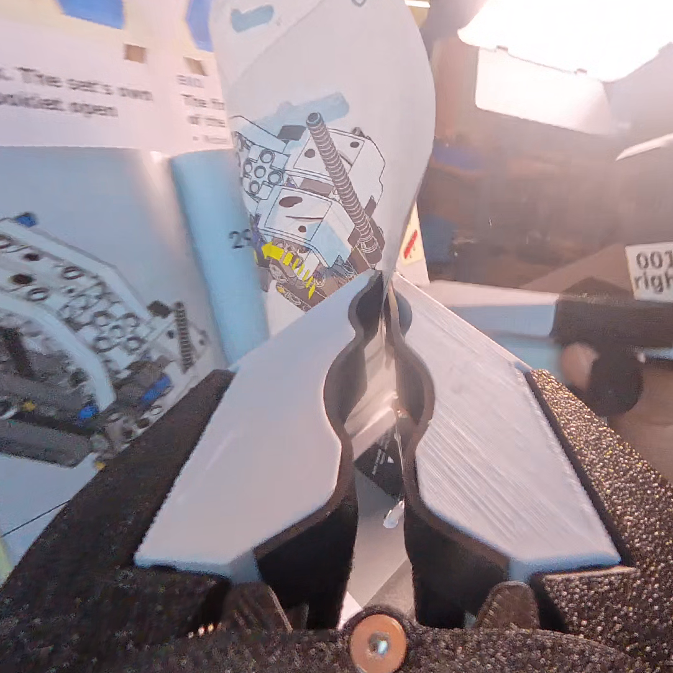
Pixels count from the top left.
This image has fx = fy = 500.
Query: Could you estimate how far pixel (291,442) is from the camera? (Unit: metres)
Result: 0.083 m
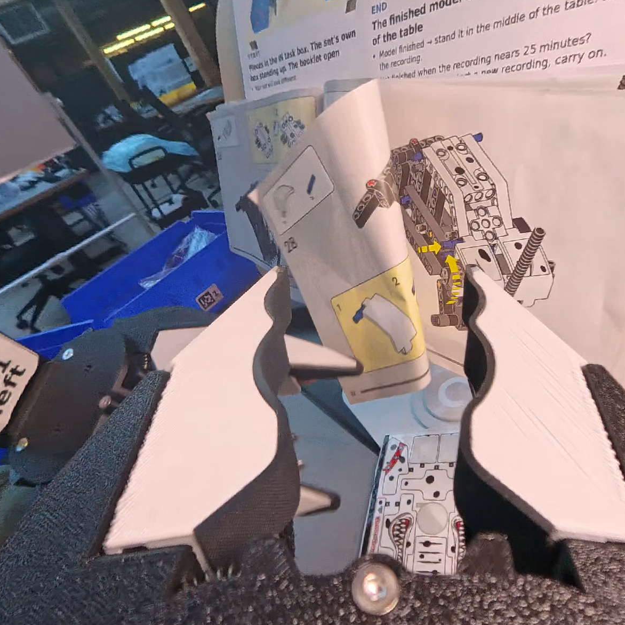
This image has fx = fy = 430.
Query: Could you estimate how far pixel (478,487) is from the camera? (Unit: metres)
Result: 0.067 m
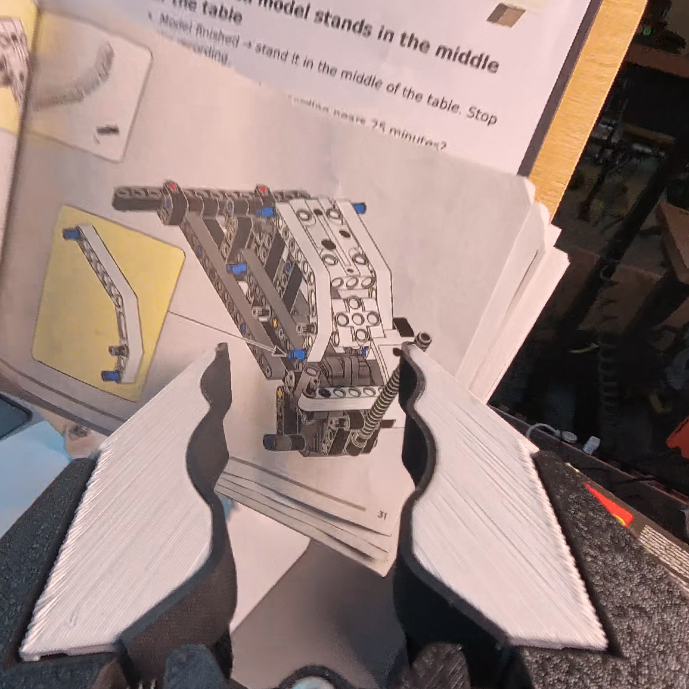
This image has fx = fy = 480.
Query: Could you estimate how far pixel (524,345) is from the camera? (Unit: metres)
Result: 2.134 m
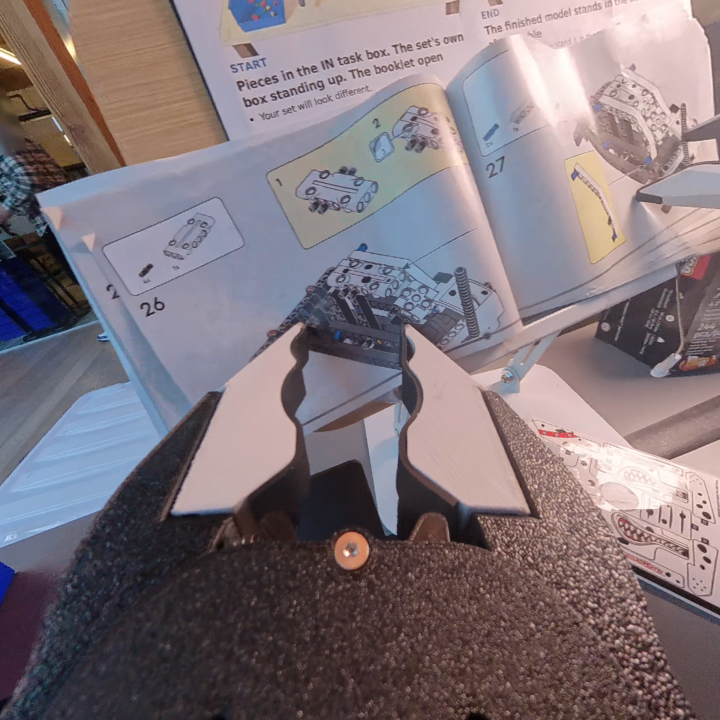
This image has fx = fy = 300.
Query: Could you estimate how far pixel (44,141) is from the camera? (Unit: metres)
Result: 3.781 m
